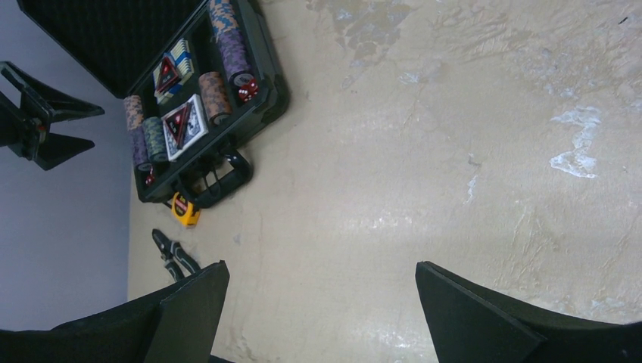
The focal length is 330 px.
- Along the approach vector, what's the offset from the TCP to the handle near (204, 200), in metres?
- That'd be 0.282 metres.
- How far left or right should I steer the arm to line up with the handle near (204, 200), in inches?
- 7.3 inches to the left.
